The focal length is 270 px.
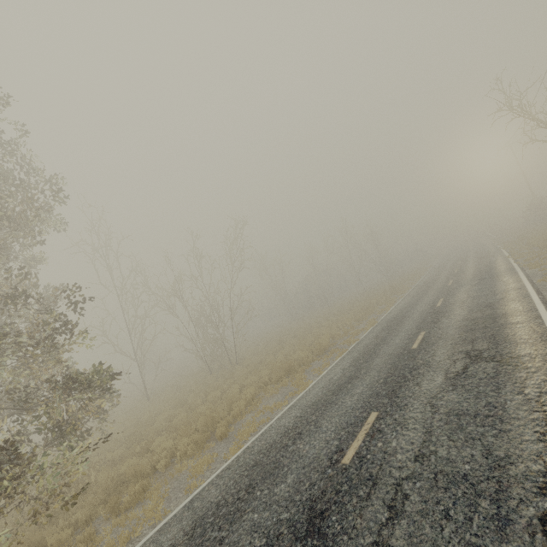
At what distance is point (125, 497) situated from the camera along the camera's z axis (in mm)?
7473

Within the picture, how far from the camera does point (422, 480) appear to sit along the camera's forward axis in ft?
13.7

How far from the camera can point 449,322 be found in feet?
35.9

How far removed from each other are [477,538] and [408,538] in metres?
0.75

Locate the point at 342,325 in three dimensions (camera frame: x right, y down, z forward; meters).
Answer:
(5.45, 4.10, 21.67)

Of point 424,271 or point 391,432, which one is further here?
point 424,271

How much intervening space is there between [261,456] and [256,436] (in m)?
1.43

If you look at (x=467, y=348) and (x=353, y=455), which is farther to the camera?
(x=467, y=348)

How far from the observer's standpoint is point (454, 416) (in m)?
5.33

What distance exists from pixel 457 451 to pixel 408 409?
1671 millimetres

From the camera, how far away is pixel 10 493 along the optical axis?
591 cm

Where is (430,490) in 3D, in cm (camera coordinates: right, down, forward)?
(227, 314, 397)

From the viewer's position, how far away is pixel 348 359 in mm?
11812

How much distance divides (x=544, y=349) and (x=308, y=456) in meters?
6.10

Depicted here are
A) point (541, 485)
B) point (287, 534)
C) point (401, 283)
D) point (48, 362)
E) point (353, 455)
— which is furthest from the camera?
point (401, 283)

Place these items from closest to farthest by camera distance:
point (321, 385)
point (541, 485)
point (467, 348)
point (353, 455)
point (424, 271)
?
point (541, 485) → point (353, 455) → point (467, 348) → point (321, 385) → point (424, 271)

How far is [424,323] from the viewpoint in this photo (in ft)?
40.0

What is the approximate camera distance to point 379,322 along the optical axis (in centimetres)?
1652

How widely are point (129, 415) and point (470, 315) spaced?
20280 millimetres

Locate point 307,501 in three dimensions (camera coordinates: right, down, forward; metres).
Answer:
(0.58, 3.89, 4.68)

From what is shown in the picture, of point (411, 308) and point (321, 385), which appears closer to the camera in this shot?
point (321, 385)

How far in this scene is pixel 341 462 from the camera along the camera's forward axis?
529cm

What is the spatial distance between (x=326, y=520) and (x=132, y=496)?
6290 millimetres
